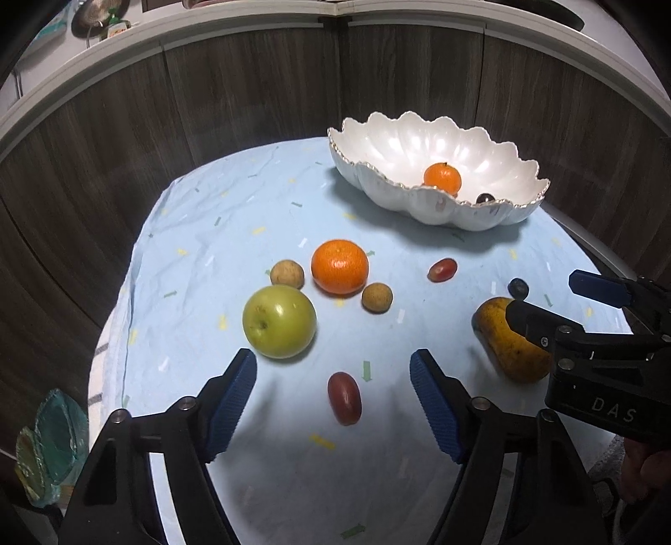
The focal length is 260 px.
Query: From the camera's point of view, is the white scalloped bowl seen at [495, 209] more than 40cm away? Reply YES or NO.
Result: NO
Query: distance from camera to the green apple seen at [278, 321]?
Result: about 14.9cm
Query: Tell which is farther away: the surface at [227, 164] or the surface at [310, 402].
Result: the surface at [227, 164]
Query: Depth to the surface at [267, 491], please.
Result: about 11.3cm
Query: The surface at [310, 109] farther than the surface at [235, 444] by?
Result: about 42.5cm
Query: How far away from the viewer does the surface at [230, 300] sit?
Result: about 20.7cm
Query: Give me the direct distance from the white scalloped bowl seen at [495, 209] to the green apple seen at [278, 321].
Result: about 19.0cm
